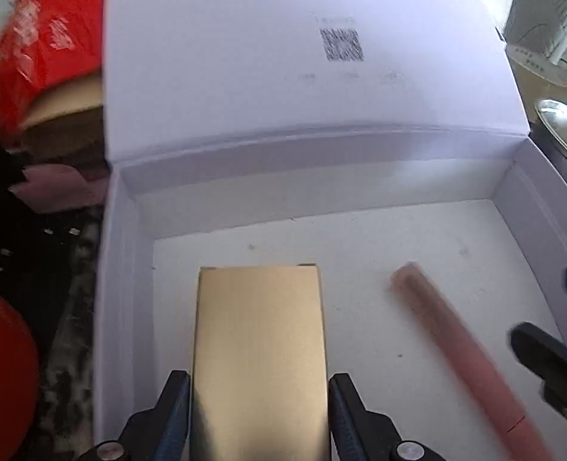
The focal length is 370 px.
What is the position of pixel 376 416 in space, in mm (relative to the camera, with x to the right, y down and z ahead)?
(25, 48, 86)

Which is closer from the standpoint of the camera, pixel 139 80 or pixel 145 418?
pixel 145 418

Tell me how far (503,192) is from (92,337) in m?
0.25

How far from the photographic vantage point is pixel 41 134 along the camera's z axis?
164 mm

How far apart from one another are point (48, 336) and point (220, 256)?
100 mm

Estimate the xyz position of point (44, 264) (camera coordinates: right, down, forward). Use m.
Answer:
(-0.139, 0.015, 0.181)

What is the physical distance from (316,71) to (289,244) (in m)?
0.09

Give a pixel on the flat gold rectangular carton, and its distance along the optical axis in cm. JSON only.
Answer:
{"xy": [261, 407], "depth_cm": 9.0}

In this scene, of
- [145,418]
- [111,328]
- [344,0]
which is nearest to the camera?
[145,418]

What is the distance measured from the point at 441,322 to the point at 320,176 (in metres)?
0.09

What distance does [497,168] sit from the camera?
192 millimetres

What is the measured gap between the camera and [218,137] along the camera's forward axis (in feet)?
0.49

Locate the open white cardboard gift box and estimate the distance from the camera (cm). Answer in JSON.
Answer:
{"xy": [126, 264], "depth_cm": 13.3}

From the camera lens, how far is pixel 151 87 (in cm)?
14.7

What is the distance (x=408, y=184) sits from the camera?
0.629ft

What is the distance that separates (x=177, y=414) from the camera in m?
0.08

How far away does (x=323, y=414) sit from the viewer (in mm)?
90

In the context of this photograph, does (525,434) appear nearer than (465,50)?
Yes

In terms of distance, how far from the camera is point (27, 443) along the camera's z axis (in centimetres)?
11.9
